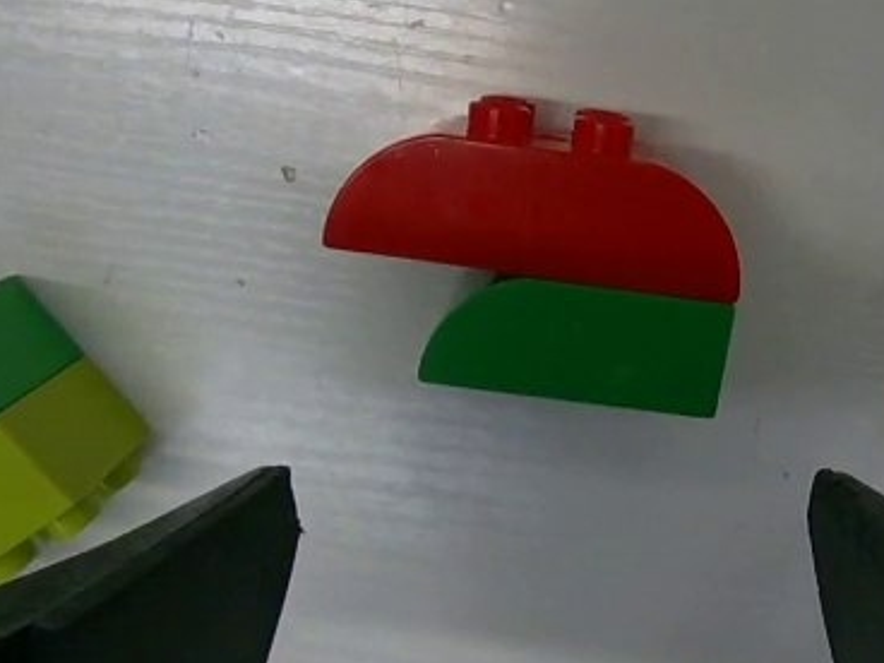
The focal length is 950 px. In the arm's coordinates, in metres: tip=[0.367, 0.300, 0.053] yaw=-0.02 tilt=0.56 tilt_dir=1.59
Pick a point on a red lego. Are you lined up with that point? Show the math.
Red lego: at (508, 200)
Spot straight below the gripper: (561, 417)
Gap right in the image ≈ -0.006 m
Gap up in the image ≈ 0.046 m
Image right, in the arm's axes = (cos(yaw), sin(yaw)) = (cos(-0.02), sin(-0.02)) = (1.000, -0.020)
Image up, in the arm's axes = (-sin(yaw), cos(yaw)) = (0.020, 1.000)
Move = gap right × image right + gap up × image up = -0.006 × (1.000, -0.020) + 0.046 × (0.020, 1.000) = (-0.005, 0.046) m
Goal = tip + move = (0.367, 0.300) + (-0.005, 0.046) = (0.362, 0.346) m
Length of the move = √((-0.005)² + 0.046²) = 0.046 m
Lined up (within 0.02 m)? 0.046 ≥ 0.02, so no
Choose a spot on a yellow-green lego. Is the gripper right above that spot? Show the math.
Yellow-green lego: at (39, 469)
Spot straight below the gripper: (561, 417)
Gap right in the image ≈ -0.083 m
Gap up in the image ≈ 0.002 m
Image right, in the arm's axes = (cos(yaw), sin(yaw)) = (cos(-0.02), sin(-0.02)) = (1.000, -0.020)
Image up, in the arm's axes = (-sin(yaw), cos(yaw)) = (0.020, 1.000)
Move = gap right × image right + gap up × image up = -0.083 × (1.000, -0.020) + 0.002 × (0.020, 1.000) = (-0.083, 0.004) m
Goal = tip + move = (0.367, 0.300) + (-0.083, 0.004) = (0.284, 0.304) m
Length of the move = √((-0.083)² + 0.004²) = 0.083 m
Lined up (within 0.02 m)? 0.083 ≥ 0.02, so no
